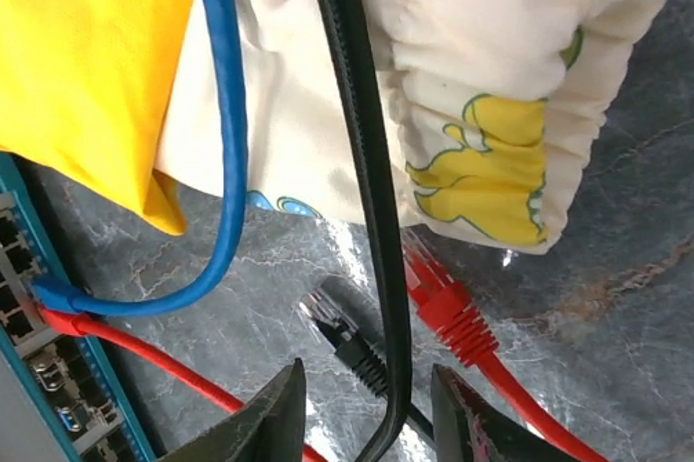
What's the straight-line gap from fingertip to the yellow cloth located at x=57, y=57? 4.2 in.
